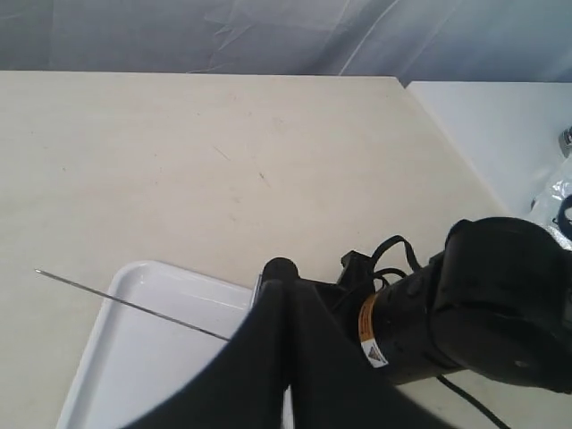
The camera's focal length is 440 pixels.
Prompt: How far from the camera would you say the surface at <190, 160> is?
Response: 527 millimetres

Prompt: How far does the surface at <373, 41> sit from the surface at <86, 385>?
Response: 807 millimetres

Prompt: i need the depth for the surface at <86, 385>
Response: 337 millimetres

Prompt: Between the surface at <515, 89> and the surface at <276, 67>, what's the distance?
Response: 718 millimetres

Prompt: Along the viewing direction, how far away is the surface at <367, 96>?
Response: 823 millimetres

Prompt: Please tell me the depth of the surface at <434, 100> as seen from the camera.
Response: 916 millimetres

